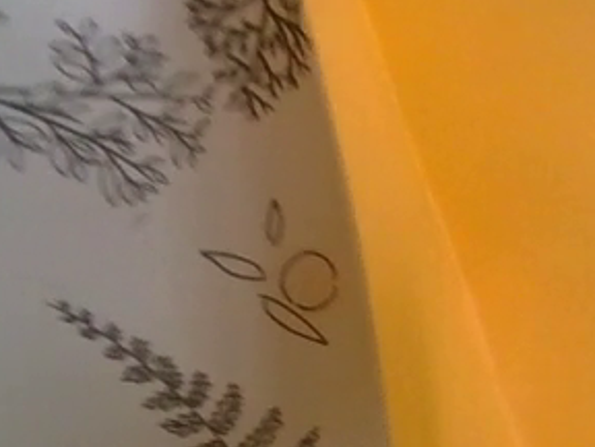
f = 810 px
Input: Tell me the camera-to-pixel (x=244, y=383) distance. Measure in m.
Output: 0.097 meters
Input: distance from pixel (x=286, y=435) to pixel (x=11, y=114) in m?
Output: 0.047 meters
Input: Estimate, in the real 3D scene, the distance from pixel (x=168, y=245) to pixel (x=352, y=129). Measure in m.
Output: 0.025 meters
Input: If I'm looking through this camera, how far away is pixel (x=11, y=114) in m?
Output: 0.085 meters
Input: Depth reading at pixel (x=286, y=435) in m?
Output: 0.100 meters
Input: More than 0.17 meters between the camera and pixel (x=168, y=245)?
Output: no
